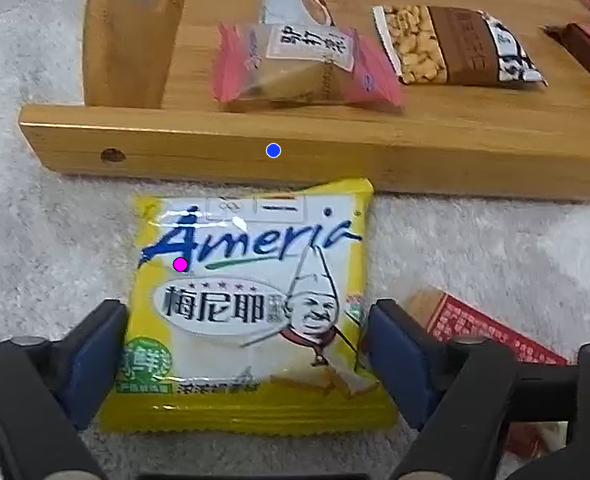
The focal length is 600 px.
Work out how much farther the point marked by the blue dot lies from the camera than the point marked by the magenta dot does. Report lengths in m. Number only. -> 0.035
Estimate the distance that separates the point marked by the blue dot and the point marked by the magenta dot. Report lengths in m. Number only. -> 0.054
